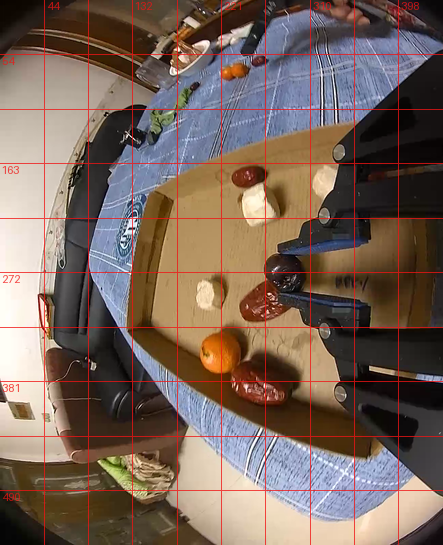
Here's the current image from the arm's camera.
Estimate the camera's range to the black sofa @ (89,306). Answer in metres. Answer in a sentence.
The camera depth at the black sofa @ (89,306) is 1.190 m.
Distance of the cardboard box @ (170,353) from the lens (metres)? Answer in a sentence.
The distance from the camera to the cardboard box @ (170,353) comes out to 0.211 m.
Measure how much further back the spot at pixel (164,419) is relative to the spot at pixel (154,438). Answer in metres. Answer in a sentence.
From the camera, the spot at pixel (164,419) is more distant than the spot at pixel (154,438) by 0.199 m.
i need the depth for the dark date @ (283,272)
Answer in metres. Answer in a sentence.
In camera coordinates, the dark date @ (283,272) has a depth of 0.115 m.
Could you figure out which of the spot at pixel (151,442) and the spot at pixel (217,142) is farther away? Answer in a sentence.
Comparing the spot at pixel (151,442) with the spot at pixel (217,142), the object at greater depth is the spot at pixel (151,442).
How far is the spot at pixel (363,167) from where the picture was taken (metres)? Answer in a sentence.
The spot at pixel (363,167) appears at a camera distance of 0.061 m.
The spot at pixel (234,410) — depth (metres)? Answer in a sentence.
Measured from the camera, the spot at pixel (234,410) is 0.128 m away.
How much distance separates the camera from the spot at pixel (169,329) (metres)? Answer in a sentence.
The camera sees the spot at pixel (169,329) at a depth of 0.246 m.
